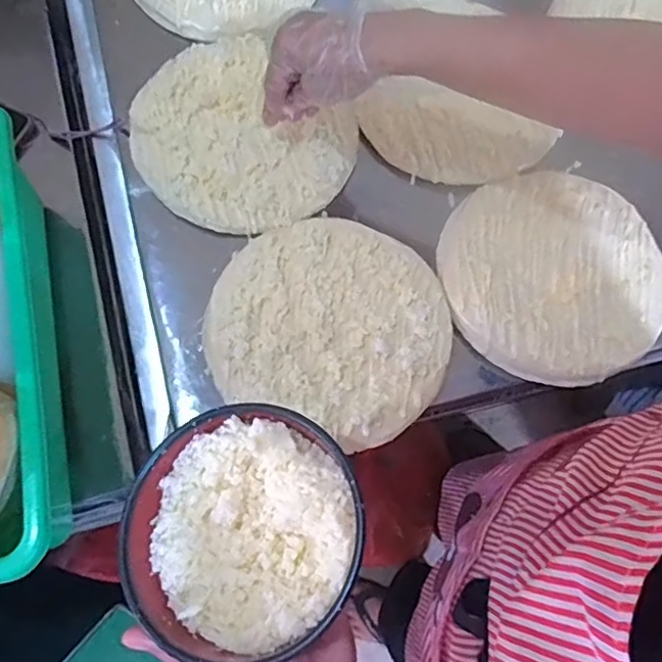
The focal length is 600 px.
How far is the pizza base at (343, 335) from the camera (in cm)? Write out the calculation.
Opposite edges: (202, 335), (453, 335)
Real size: about 20.9 cm
Size in pixels = 453 - 202 = 251 px
Depth = focal length * real size / size in pixels = 600 * 20.9 / 251 = 50.0 cm
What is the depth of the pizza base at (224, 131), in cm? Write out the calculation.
Opposite edges: (128, 138), (359, 138)
Real size: about 21.3 cm
Size in pixels = 359 - 128 = 231 px
Depth = focal length * real size / size in pixels = 600 * 21.3 / 231 = 55.3 cm
